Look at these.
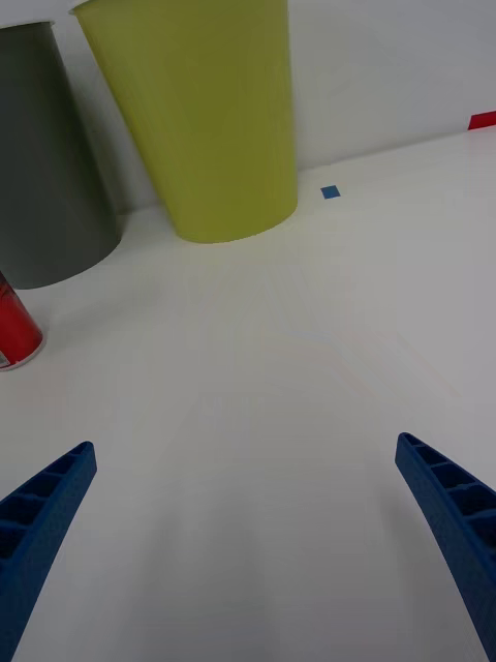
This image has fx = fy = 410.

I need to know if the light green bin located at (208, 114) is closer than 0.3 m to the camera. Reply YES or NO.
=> NO
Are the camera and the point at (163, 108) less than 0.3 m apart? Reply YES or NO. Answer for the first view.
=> NO
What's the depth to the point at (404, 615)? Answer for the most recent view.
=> ~0.158 m
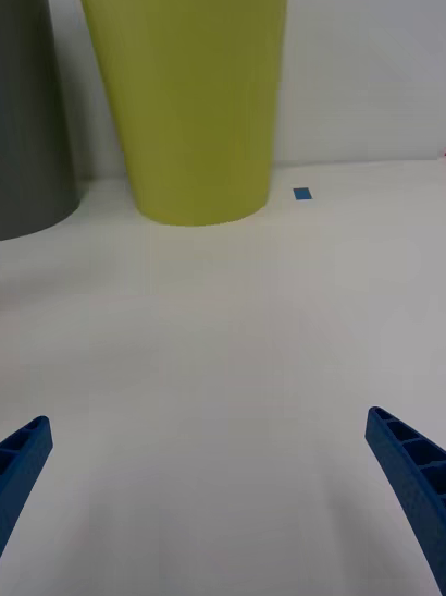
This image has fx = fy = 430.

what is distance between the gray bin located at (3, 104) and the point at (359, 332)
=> ~0.376 m
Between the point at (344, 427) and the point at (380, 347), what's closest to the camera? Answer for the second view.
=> the point at (344, 427)
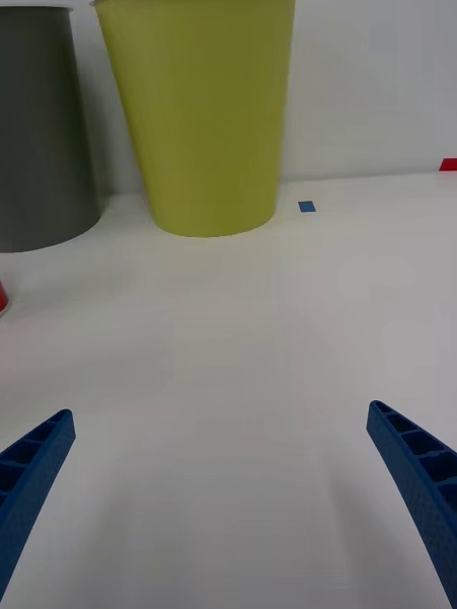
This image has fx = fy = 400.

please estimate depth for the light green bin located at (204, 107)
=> ~0.370 m
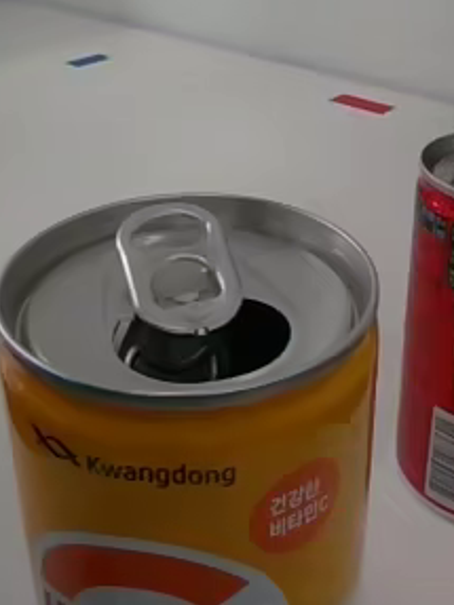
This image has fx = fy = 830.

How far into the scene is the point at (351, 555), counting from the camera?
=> ~0.124 m
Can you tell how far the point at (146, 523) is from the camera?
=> ~0.104 m
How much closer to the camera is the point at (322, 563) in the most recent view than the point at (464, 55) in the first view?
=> 0.398 m
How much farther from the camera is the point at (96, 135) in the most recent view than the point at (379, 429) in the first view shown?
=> 0.307 m
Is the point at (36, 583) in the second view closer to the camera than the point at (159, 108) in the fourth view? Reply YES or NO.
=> YES
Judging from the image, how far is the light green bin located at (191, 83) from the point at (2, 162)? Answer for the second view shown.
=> ~0.204 m
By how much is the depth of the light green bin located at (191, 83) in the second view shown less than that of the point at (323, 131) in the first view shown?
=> 0.191 m
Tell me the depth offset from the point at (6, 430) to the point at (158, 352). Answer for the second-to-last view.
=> ~0.054 m
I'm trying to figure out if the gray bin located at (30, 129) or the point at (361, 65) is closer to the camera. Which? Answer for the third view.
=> the gray bin located at (30, 129)
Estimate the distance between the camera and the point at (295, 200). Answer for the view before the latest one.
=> ~0.539 m
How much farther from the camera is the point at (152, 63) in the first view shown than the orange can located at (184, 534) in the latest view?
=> 0.233 m
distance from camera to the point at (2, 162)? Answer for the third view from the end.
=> ~0.414 m
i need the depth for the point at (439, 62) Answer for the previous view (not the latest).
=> ~0.523 m
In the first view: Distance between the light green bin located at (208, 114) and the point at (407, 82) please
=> ~0.326 m
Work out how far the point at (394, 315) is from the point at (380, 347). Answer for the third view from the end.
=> ~0.040 m
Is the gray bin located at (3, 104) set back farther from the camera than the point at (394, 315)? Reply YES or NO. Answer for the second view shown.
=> YES
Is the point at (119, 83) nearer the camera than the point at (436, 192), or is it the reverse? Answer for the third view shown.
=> the point at (119, 83)
